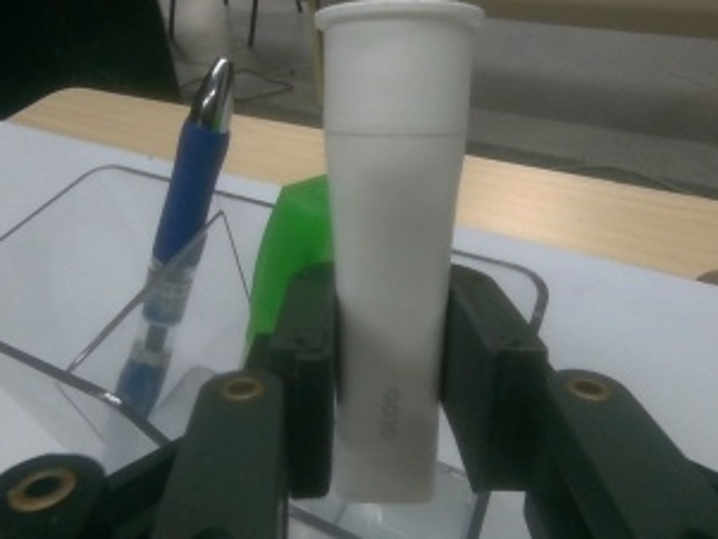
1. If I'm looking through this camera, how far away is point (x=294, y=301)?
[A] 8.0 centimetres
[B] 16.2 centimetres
A
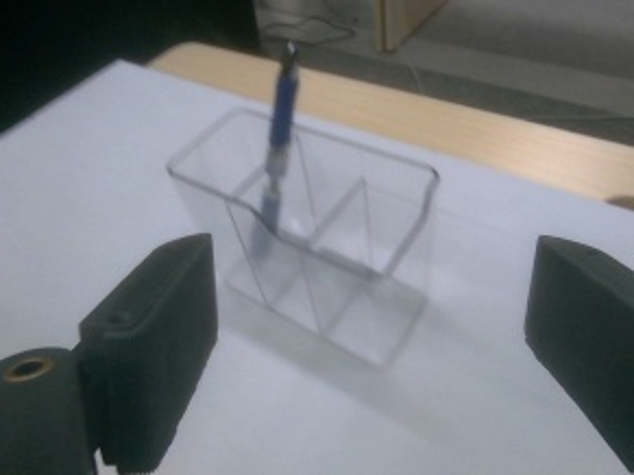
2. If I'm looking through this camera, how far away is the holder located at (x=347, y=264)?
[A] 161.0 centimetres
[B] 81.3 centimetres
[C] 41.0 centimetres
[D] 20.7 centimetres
D
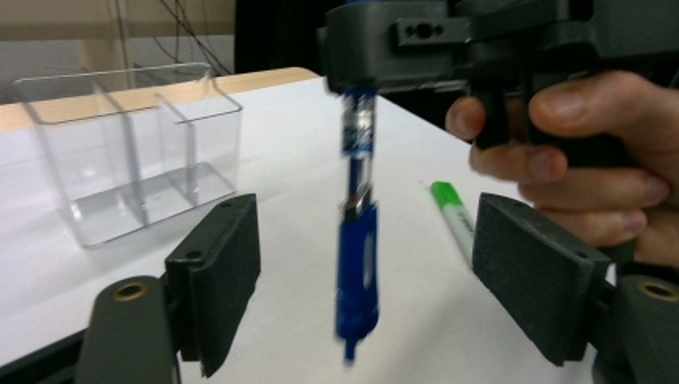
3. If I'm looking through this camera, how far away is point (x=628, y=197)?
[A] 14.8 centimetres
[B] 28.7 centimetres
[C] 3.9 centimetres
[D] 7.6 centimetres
A
